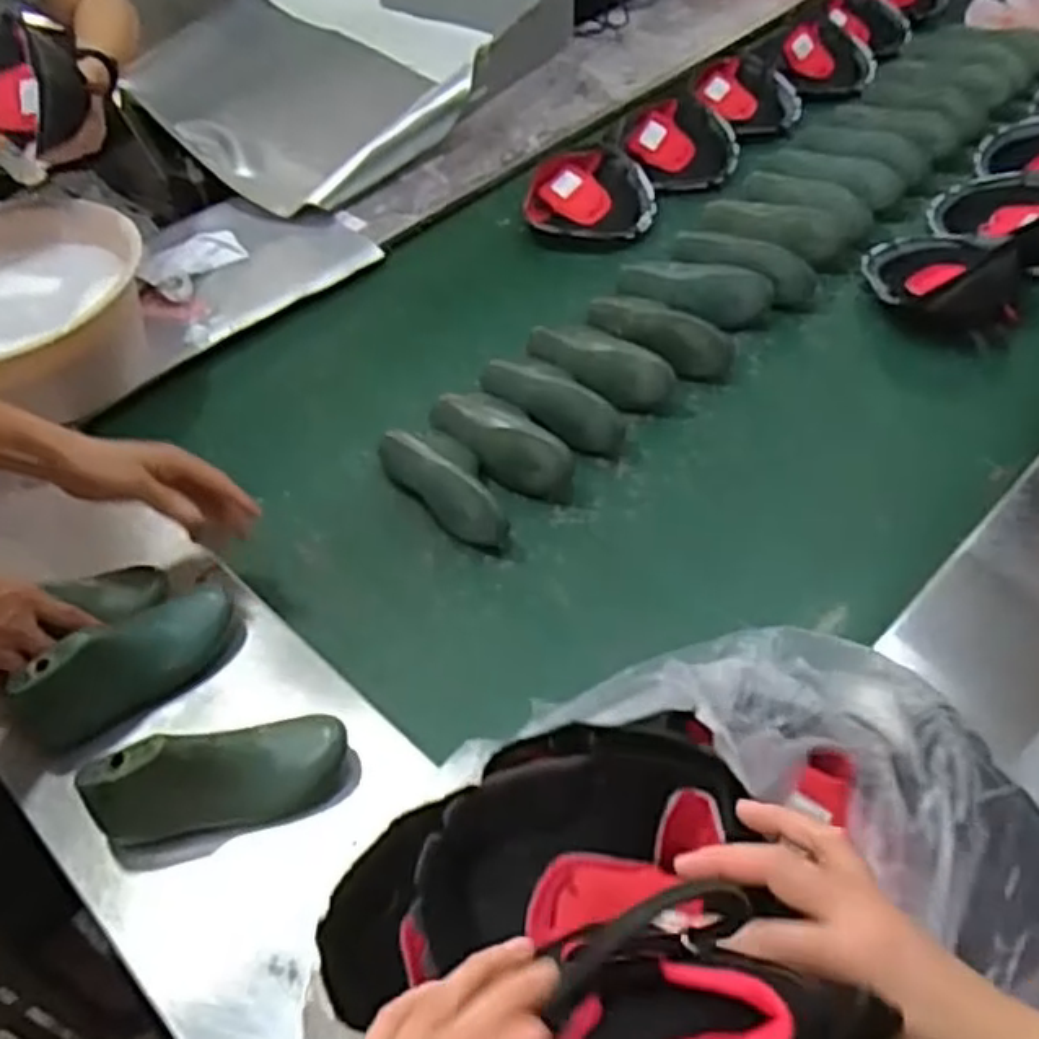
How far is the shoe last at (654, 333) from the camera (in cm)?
107.5
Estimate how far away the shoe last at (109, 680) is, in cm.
79.7
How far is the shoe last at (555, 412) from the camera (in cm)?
101.3
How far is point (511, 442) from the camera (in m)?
0.96
